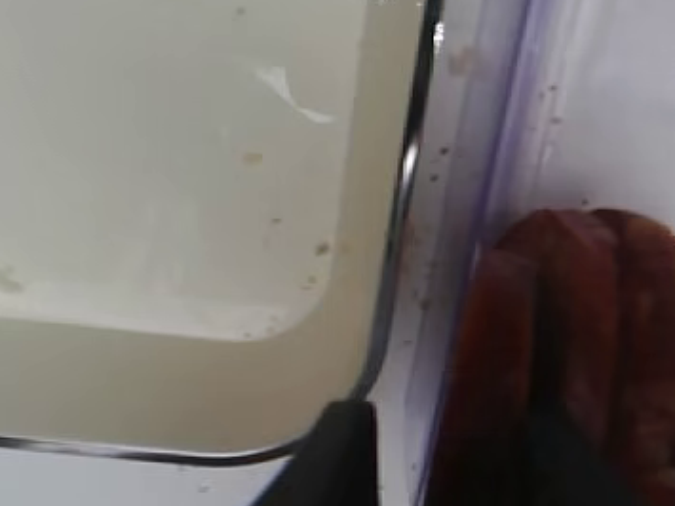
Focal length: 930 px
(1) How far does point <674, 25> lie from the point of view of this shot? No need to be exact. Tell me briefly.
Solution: Around 0.15 meters.
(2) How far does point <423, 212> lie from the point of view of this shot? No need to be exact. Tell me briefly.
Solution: Around 0.18 meters.
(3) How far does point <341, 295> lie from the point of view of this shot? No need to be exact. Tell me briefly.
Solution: Around 0.18 meters.
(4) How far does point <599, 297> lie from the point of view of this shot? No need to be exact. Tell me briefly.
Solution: Around 0.13 meters.
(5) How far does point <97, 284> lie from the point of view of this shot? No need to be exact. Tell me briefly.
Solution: Around 0.19 meters.
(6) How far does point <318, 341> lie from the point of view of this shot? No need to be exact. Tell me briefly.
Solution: Around 0.18 meters.
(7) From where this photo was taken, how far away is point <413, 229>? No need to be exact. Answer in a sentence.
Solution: It's roughly 0.18 meters from the lens.
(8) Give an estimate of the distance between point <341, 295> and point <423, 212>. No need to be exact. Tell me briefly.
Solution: roughly 0.02 meters
